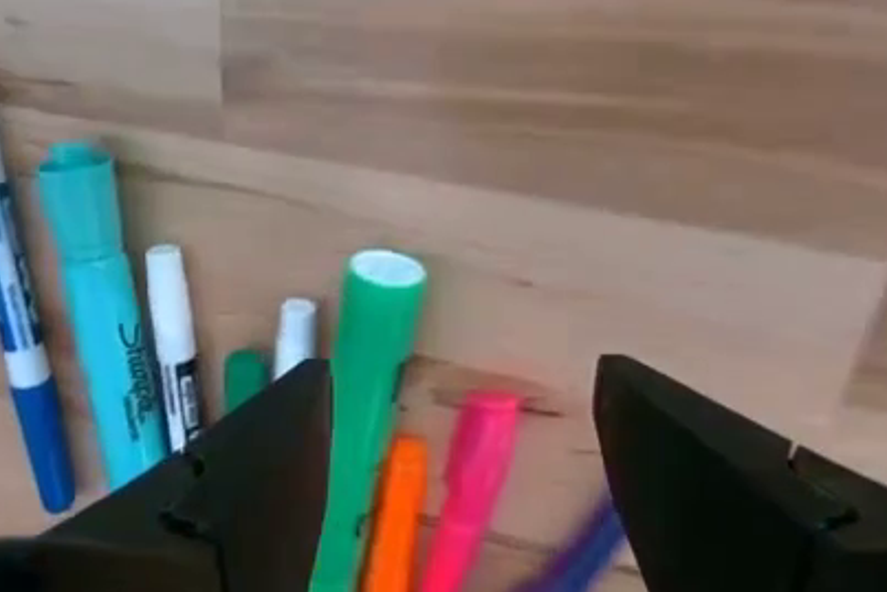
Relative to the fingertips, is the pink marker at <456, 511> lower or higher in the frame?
lower

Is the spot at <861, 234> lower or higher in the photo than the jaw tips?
higher

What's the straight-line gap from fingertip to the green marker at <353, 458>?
approx. 7.4 centimeters

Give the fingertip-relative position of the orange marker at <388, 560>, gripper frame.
left by 1.5 centimeters, down by 8.5 centimeters, forward by 5.4 centimeters

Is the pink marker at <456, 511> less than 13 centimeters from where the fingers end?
yes

